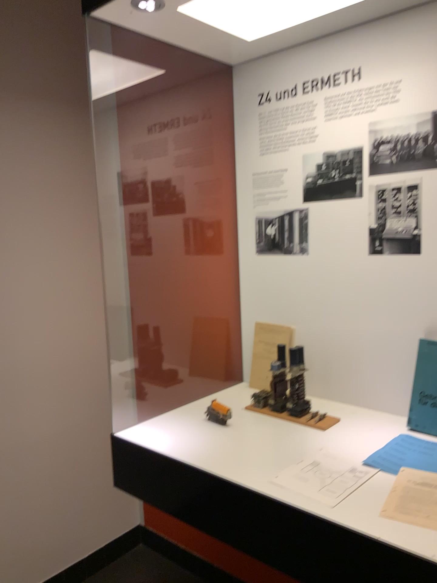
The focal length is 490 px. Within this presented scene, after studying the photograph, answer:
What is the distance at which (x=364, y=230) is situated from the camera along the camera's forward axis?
139cm

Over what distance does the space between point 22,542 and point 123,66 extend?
194 centimetres

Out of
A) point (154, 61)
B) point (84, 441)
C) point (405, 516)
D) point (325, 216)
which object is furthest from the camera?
point (84, 441)

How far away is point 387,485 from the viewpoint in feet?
3.24

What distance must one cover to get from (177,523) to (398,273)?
1522mm

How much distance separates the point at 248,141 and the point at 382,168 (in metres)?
0.49

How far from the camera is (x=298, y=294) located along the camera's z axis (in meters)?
1.55

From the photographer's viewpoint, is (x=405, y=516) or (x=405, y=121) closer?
(x=405, y=516)

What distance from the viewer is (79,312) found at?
6.67ft

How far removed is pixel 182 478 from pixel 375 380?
0.62 m

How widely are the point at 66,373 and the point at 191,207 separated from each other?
846 millimetres

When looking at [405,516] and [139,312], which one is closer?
[405,516]

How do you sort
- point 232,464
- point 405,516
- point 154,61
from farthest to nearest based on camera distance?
point 154,61 → point 232,464 → point 405,516

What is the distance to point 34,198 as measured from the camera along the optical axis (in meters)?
1.85

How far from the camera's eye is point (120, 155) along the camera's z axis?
6.87 ft

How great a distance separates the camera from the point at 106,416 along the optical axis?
2174 millimetres

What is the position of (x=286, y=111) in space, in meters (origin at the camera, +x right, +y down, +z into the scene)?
(0.21, -0.54, 1.51)

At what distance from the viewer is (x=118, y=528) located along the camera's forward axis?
2.23m

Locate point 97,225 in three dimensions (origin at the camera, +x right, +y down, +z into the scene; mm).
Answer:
(-512, -255, 2088)

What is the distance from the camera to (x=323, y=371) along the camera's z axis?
1518 mm

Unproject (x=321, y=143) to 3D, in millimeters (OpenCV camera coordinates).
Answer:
(307, -420, 1448)

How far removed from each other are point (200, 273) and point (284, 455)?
2.91 ft
